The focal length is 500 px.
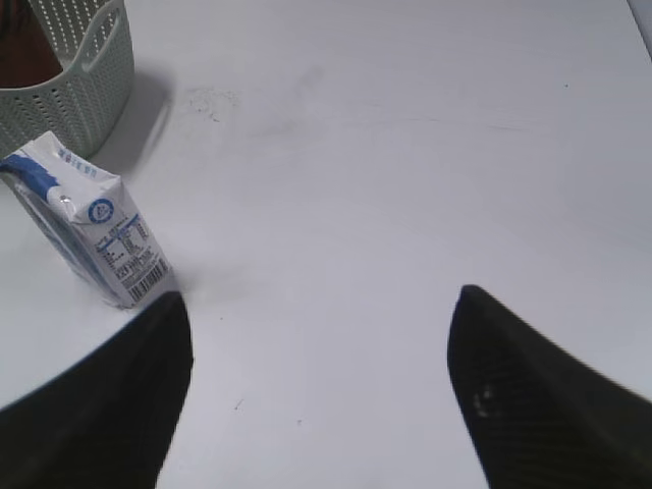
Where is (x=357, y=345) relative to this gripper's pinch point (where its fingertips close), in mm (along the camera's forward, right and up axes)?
(201, 20, -52)

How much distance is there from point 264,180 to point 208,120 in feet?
0.279

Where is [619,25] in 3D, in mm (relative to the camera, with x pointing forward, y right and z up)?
(522, 303, 208)

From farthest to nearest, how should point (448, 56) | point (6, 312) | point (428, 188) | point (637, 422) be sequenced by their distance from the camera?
point (448, 56) → point (428, 188) → point (6, 312) → point (637, 422)

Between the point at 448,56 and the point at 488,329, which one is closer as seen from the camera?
the point at 488,329

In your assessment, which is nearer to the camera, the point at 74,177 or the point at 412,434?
the point at 74,177

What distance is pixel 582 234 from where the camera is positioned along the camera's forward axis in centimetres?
37.4

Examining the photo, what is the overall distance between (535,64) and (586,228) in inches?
7.48

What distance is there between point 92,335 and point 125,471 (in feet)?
0.882

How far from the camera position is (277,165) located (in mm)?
408

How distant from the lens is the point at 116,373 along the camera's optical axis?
0.272 ft

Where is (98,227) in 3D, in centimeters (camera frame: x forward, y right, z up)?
(26.5, -12.1, -0.1)

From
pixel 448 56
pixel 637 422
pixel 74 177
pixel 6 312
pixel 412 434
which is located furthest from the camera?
pixel 448 56

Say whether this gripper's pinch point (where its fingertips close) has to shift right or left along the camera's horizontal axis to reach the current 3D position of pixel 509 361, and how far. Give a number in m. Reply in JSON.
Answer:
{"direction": "right", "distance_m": 0.034}

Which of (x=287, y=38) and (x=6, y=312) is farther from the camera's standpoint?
(x=287, y=38)

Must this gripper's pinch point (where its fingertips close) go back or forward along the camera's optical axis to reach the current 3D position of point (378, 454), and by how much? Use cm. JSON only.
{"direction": "forward", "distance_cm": 16.6}

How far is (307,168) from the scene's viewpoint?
406mm

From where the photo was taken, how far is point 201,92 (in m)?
0.454

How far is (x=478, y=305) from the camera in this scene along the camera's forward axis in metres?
0.108

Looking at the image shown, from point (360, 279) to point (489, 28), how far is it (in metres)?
0.325

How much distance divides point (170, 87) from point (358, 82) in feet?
0.563

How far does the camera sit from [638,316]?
1.107 feet

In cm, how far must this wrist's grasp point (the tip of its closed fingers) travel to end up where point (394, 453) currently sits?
20.0

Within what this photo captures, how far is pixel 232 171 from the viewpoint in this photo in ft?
1.321

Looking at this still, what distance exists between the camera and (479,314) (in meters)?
0.103

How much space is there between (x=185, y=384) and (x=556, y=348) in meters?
0.080

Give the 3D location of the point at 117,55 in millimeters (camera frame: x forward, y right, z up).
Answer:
(379, -158, 128)
